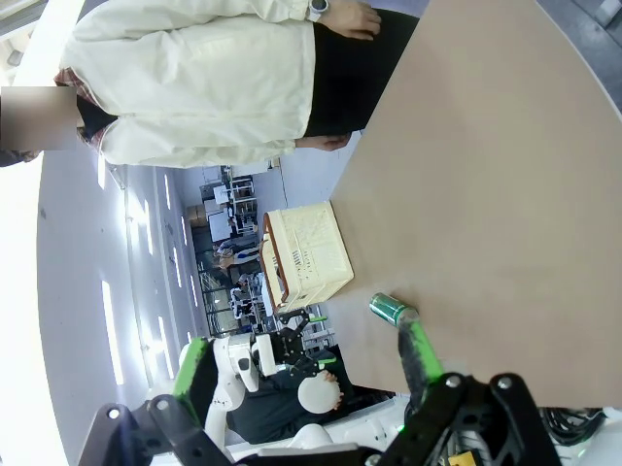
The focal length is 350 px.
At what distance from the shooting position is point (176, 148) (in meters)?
0.69

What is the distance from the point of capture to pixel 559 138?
0.30 m

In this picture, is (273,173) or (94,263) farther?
(273,173)

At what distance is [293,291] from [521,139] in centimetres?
71.4

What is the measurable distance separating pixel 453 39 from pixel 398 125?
0.22 metres

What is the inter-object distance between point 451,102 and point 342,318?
87.7cm

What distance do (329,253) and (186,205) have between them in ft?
14.51

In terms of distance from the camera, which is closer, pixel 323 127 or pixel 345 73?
pixel 345 73

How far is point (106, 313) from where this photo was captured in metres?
3.04

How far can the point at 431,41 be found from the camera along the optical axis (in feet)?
1.49

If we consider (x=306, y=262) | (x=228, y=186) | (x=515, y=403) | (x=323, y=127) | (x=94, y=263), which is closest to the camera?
(x=515, y=403)

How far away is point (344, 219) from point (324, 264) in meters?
0.14

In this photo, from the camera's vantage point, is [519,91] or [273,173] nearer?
[519,91]

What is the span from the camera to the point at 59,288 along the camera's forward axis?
2248mm

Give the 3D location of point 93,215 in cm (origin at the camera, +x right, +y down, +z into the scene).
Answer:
(-236.5, -30.0, 328.6)

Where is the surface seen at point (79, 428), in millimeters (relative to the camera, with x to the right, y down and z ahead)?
(-1650, 1327, 1839)

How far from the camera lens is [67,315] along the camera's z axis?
2261mm

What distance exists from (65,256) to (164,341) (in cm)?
212.8

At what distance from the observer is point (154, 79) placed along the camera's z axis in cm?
56.7

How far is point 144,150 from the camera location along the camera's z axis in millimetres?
685

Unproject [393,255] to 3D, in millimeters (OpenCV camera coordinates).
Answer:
(180, 29, 747)

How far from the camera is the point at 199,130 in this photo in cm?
67.8

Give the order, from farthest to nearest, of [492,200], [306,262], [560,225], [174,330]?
[174,330]
[306,262]
[492,200]
[560,225]
